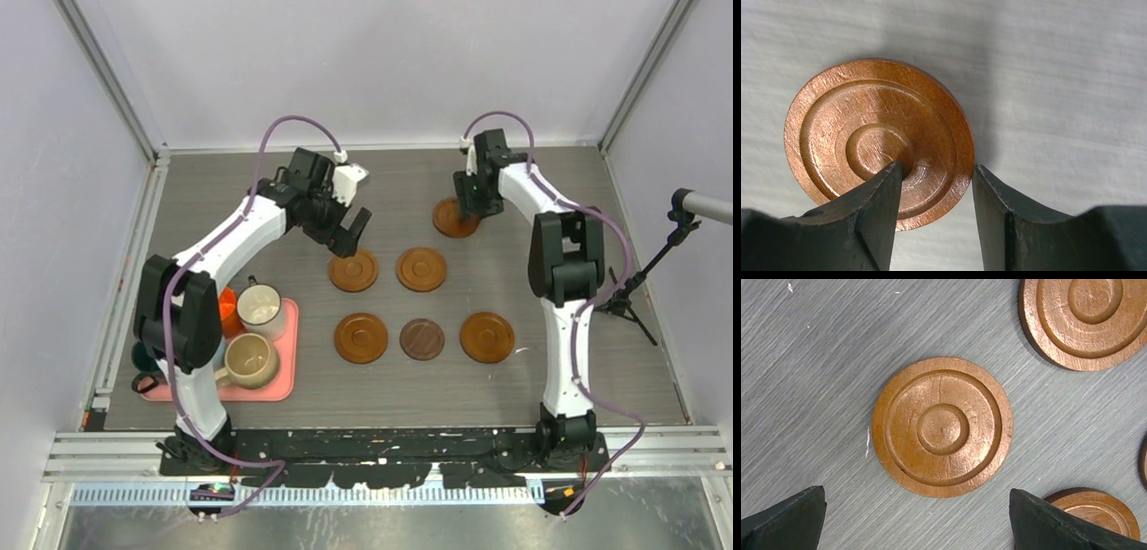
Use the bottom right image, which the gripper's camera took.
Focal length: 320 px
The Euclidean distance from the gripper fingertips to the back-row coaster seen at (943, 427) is 10.7 cm.
